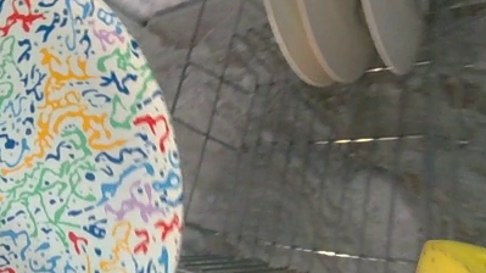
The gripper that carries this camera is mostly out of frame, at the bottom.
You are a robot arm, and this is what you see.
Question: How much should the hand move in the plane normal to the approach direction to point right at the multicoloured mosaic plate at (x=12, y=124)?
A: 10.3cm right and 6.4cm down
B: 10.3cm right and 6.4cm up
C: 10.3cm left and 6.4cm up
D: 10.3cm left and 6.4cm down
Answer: D

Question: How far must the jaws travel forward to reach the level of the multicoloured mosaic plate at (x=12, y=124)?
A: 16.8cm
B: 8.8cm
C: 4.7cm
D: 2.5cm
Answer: A

